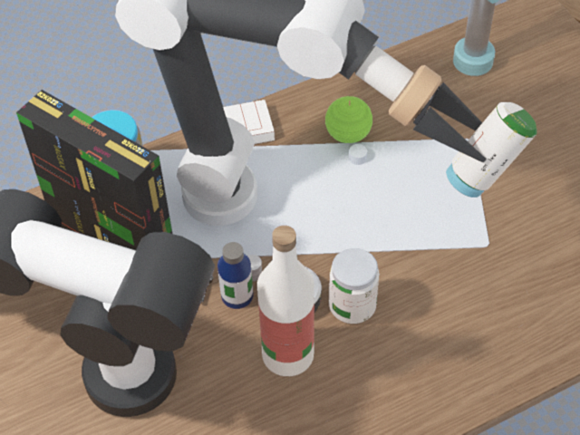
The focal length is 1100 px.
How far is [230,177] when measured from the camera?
165.4 centimetres

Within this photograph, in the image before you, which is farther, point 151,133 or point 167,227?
point 151,133

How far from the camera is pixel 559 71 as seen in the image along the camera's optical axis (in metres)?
1.939

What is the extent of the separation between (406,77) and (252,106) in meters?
0.461

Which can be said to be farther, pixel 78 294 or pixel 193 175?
pixel 193 175

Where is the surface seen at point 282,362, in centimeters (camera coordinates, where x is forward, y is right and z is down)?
(155.6, -1.1, 20.5)

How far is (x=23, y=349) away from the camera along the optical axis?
5.321ft

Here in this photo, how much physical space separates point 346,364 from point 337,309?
0.082 m

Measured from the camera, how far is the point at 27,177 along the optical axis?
2.766 metres

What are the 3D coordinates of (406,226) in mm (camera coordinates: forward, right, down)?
(1742, 185, 14)

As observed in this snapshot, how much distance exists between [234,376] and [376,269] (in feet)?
0.847

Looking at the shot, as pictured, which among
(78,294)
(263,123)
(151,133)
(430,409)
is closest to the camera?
(78,294)

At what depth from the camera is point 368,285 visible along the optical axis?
5.135ft

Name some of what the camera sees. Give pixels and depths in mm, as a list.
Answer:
- bottle [286, 308]: 1438 mm

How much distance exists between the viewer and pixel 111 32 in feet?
10.066

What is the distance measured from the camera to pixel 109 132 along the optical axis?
1.491 metres

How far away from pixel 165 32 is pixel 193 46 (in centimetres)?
6.9

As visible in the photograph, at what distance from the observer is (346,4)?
4.758 feet
